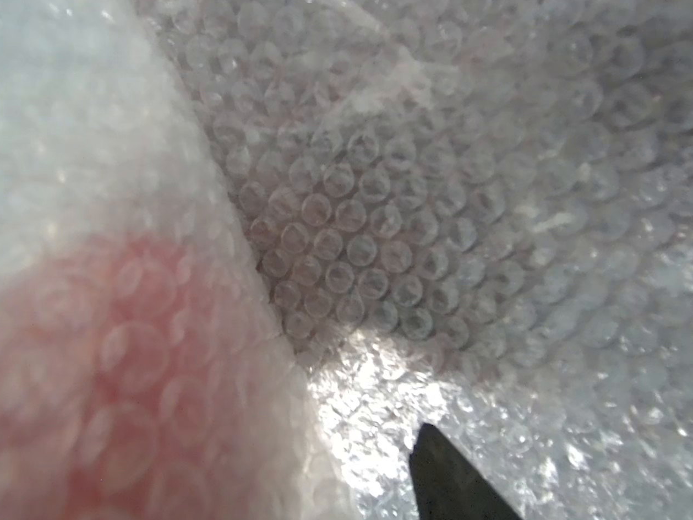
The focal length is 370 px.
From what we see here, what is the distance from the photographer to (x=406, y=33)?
0.102 m

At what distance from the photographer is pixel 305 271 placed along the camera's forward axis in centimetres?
12.1

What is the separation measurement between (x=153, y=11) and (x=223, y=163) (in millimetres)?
46

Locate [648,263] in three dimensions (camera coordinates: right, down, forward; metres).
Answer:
(0.080, 0.000, 0.120)

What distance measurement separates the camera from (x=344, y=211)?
0.115 meters

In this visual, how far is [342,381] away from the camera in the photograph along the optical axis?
0.132 metres

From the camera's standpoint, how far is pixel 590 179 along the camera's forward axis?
4.45 inches

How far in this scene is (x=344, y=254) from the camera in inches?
4.70

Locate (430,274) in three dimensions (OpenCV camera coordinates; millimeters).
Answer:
(24, 4, 121)

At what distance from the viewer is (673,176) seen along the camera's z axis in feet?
0.371

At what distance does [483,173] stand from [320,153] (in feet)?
0.151

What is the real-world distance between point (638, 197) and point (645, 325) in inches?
1.36

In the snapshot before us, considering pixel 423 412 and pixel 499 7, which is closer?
pixel 499 7

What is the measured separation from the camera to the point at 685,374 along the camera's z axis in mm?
128

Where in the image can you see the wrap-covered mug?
(99,363)

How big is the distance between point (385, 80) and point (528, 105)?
3.8 centimetres

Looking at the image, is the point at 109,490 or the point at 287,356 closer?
the point at 109,490

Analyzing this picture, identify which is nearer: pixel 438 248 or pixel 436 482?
pixel 436 482
